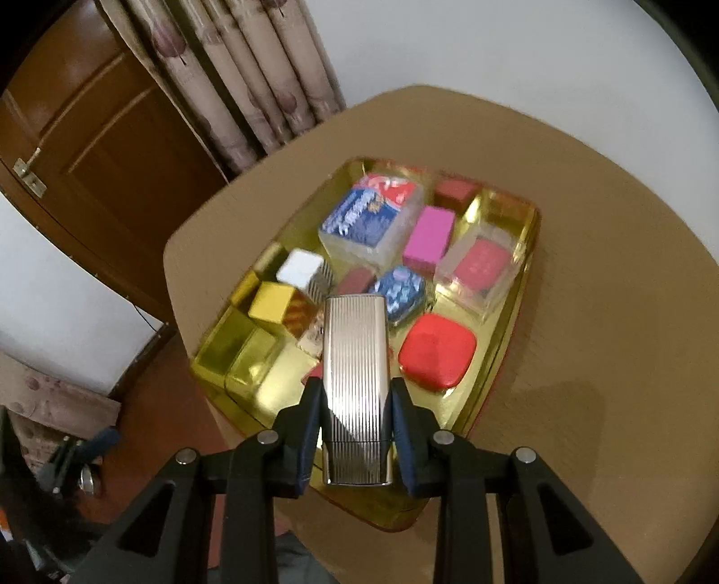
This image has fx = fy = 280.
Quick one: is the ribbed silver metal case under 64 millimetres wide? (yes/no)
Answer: yes
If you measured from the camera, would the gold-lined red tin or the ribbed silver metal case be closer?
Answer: ribbed silver metal case
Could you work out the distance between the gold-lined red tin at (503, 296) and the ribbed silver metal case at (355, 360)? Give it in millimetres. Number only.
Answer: 124
